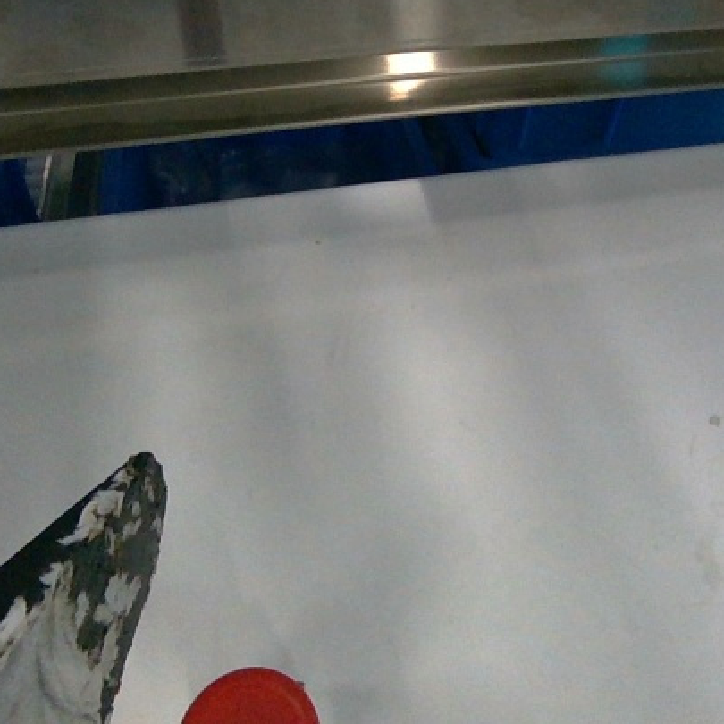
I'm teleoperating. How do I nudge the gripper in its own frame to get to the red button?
The TCP reaches the red button after a tool-frame translation of 1.9 inches left, 4.5 inches down and 1.4 inches forward.
